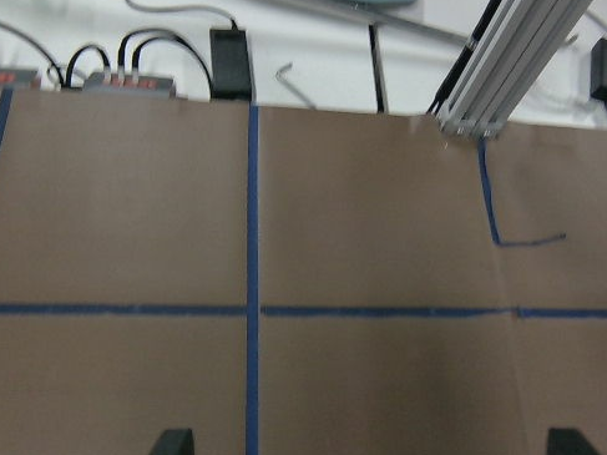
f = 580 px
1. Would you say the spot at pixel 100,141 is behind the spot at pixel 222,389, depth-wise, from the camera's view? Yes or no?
Yes
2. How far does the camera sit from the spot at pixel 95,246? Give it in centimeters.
52.0
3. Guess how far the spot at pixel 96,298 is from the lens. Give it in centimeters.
49.9
